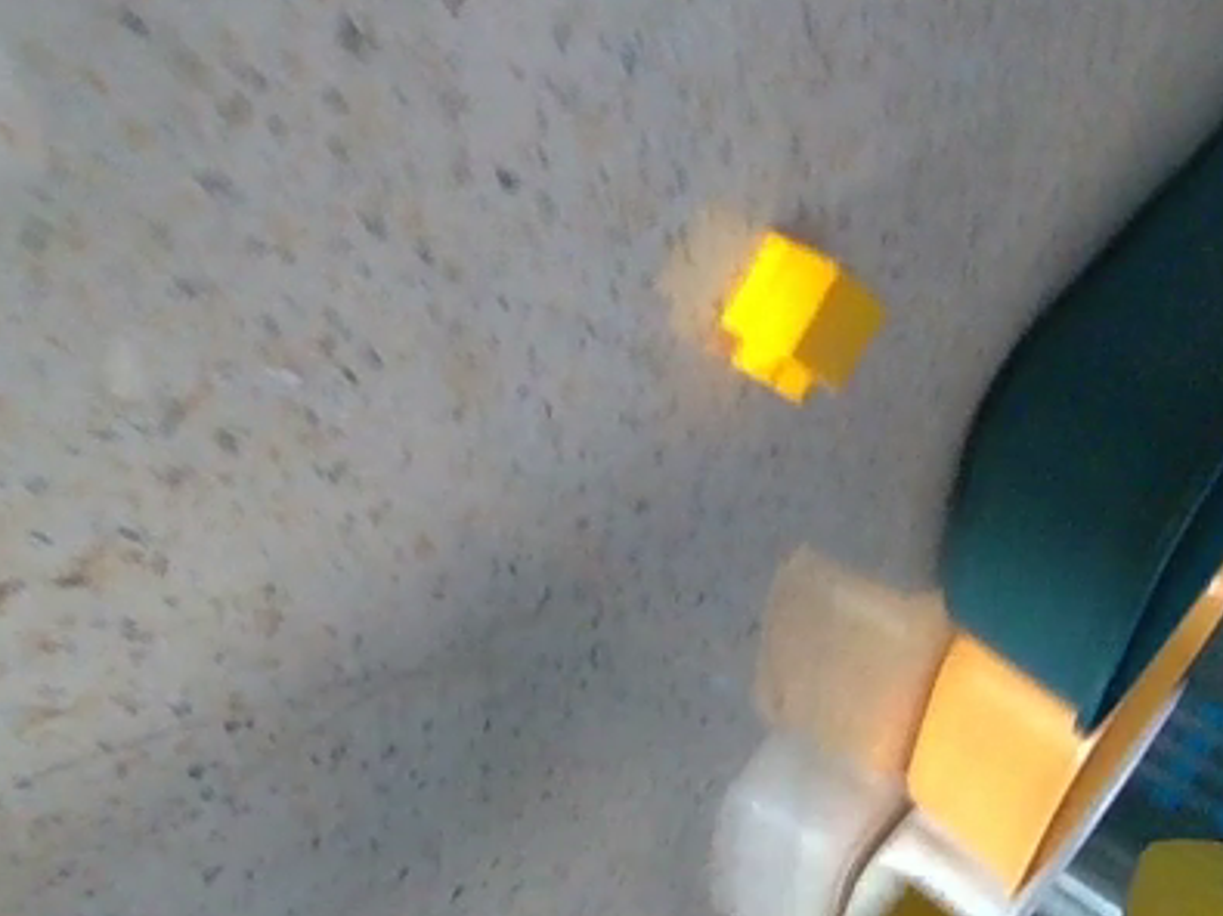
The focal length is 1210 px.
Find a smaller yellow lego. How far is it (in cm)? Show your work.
Position in the image: (800, 323)
Opposite edges: (763, 381), (834, 261)
Size in the image = √((834 − 763)² + (381 − 261)²) = 139 px
Physical size ≈ 2.5 cm
Depth = focal length × physical size / size in the image = 1210 × 2.5 / 139 = 21.8 cm
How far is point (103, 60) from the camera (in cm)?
11.3
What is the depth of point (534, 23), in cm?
15.1
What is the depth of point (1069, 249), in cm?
35.8
